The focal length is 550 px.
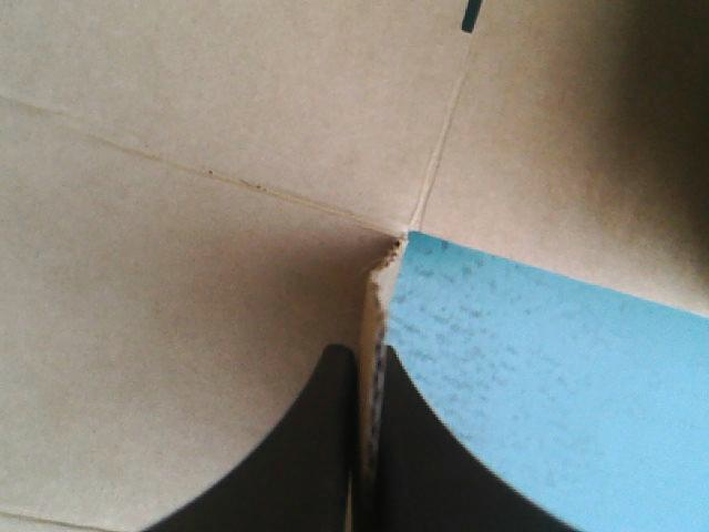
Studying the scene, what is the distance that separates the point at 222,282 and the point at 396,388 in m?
0.105

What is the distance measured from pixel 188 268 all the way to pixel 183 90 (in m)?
0.058

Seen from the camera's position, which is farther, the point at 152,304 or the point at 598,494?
the point at 598,494

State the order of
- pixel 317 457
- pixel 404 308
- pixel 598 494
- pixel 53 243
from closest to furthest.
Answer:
pixel 317 457 < pixel 53 243 < pixel 404 308 < pixel 598 494

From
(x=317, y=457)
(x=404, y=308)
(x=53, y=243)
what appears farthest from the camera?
(x=404, y=308)

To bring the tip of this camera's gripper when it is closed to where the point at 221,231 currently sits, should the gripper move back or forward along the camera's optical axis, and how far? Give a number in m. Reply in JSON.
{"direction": "forward", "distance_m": 0.064}

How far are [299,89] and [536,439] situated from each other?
18.1 cm

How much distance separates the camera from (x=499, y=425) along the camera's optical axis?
24.0cm

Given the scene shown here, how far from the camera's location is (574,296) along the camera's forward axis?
24.4 centimetres

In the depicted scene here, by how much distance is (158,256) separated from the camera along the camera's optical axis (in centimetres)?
18.1

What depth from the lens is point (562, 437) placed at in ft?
0.818

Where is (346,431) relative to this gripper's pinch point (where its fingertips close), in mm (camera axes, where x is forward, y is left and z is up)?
(-34, 2, 1)

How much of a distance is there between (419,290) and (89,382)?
121mm

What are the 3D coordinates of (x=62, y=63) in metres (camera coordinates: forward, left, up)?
(0.166, 0.087, 0.053)

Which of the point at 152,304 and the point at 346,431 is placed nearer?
the point at 346,431

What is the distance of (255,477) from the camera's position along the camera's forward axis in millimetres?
71

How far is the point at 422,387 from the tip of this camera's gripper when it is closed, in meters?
0.110

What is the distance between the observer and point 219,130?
7.21 inches

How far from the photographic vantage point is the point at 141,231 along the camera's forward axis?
0.178 meters

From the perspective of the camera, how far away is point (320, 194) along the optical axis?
19.6 cm

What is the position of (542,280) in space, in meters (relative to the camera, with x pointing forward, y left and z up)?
(0.237, -0.082, -0.018)

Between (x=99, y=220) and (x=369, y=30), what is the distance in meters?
0.112

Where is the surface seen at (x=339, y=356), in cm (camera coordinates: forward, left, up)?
(11.1, 0.3, -2.4)

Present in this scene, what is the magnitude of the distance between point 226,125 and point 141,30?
3.8 centimetres

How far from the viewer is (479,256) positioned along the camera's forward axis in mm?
224

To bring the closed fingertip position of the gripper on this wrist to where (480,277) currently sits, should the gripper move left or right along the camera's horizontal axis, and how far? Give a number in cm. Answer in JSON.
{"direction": "right", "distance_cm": 5.1}

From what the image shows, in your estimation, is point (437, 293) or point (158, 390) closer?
point (158, 390)
